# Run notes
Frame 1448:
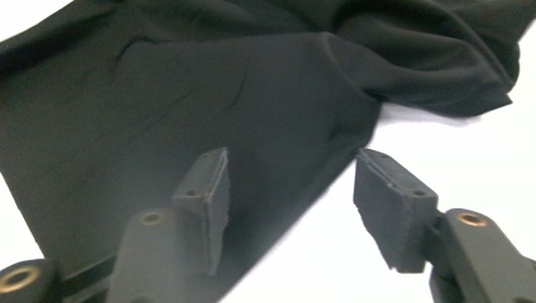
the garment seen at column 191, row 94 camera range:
170 millimetres
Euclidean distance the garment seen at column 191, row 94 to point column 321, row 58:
82 millimetres
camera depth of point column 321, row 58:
164 millimetres
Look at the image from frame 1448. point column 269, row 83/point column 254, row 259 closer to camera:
point column 254, row 259
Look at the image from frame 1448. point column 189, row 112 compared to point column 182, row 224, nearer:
point column 182, row 224
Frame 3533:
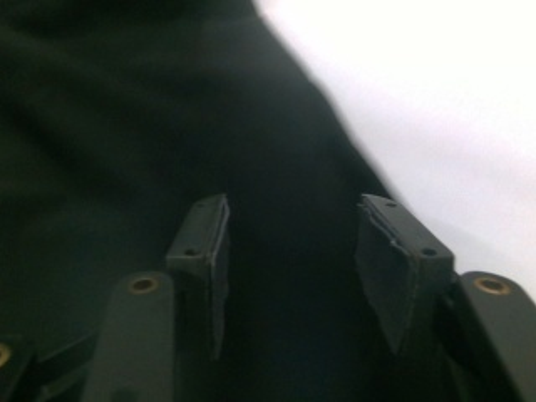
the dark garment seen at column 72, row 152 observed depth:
166 millimetres
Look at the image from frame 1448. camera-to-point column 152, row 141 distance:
155 millimetres
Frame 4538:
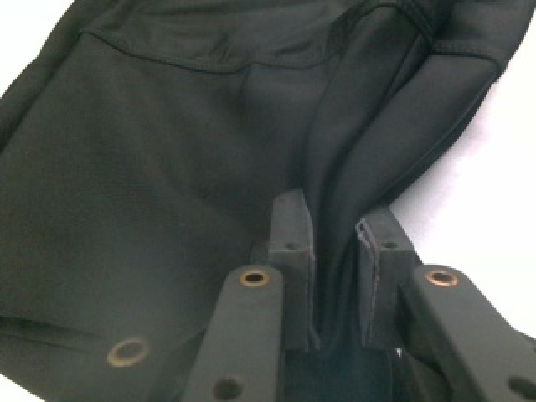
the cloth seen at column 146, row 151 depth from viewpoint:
167 millimetres
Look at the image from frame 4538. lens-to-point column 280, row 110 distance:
152 millimetres
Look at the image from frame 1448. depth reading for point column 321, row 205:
131 millimetres
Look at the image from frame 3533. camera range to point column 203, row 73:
185 millimetres
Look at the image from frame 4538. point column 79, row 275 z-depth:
139 millimetres
